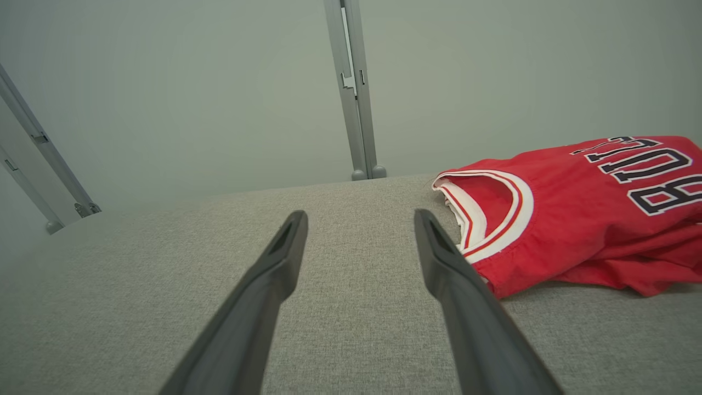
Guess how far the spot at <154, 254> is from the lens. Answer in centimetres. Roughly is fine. Roughly 33 cm from the viewpoint.
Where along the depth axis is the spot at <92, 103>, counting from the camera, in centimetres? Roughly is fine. Depth: 63 cm.
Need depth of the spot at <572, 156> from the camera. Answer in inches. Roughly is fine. About 10 in.
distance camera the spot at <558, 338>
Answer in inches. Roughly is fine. That's 7 in.
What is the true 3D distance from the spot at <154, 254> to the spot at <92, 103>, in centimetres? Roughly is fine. It comes to 57 cm.
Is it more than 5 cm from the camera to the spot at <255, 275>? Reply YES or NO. YES
